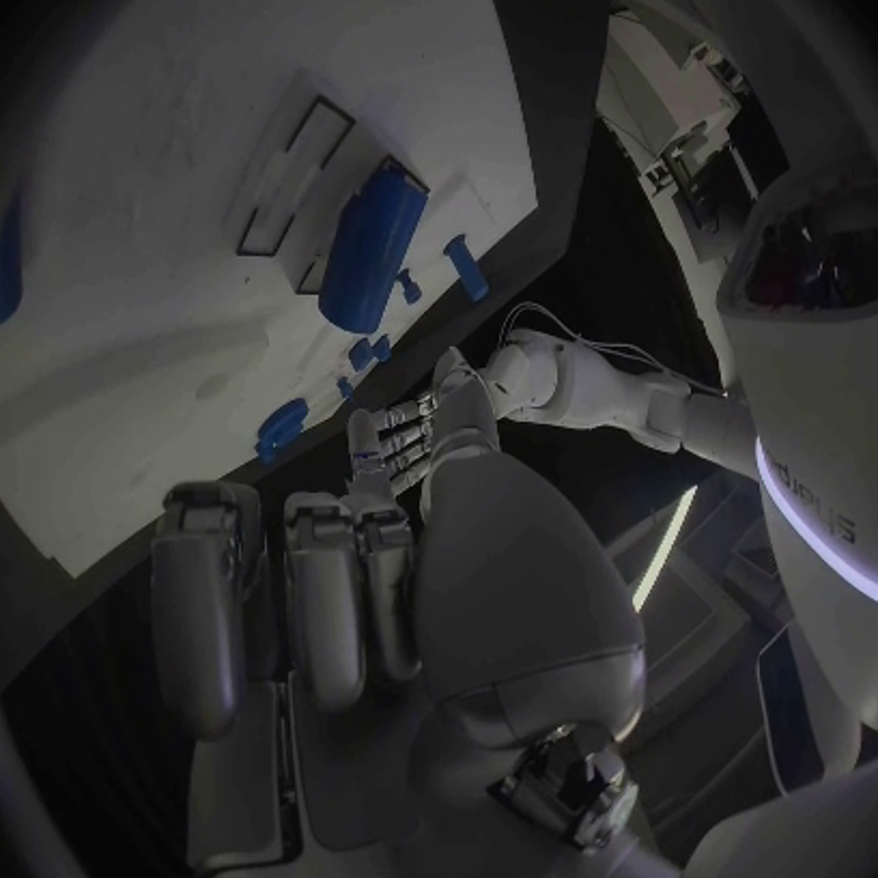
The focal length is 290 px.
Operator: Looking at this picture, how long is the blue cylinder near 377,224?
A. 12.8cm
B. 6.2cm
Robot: B
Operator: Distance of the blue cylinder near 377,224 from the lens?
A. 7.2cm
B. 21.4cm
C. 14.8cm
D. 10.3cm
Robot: D
